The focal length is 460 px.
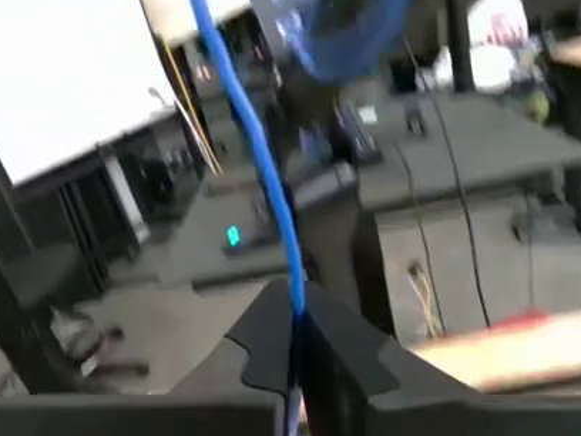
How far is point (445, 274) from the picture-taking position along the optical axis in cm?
220.3

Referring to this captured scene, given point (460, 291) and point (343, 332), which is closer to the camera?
point (343, 332)

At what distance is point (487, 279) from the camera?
209.1 centimetres

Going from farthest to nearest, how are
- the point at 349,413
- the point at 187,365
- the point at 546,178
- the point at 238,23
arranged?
the point at 238,23
the point at 187,365
the point at 546,178
the point at 349,413

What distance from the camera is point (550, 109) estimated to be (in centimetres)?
267.5

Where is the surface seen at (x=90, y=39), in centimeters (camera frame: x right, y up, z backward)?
(-115.2, 103.0, -254.6)

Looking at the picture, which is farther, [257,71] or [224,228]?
[257,71]

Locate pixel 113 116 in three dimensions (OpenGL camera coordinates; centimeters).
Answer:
(-107.1, 61.5, -269.1)

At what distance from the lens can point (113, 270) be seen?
2.99m

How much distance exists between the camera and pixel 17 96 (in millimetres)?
2244

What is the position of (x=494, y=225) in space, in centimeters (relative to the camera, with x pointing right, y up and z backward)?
(105.3, -4.1, -247.5)

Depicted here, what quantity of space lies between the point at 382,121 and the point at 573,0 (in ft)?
7.97

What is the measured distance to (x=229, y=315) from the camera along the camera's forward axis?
7.590 ft

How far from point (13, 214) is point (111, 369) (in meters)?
0.94

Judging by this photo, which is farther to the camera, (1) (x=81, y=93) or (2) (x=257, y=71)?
(2) (x=257, y=71)

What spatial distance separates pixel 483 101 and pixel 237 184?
0.64 metres

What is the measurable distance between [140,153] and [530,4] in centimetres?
267.0

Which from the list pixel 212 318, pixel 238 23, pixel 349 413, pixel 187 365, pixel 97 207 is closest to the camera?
pixel 349 413

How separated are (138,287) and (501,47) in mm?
2489

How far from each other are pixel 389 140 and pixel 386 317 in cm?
38.2

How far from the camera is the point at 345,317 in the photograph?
0.273 ft

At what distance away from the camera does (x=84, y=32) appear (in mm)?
2515

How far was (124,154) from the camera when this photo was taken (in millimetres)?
2869
